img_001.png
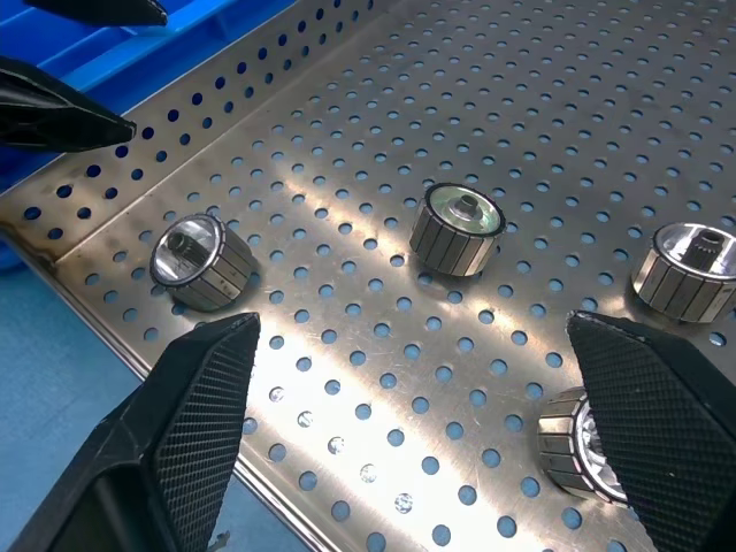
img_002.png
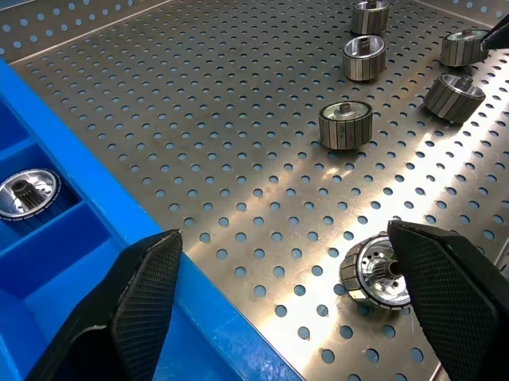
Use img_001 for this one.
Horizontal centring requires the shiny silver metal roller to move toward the right.
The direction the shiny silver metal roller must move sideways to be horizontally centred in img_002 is left.
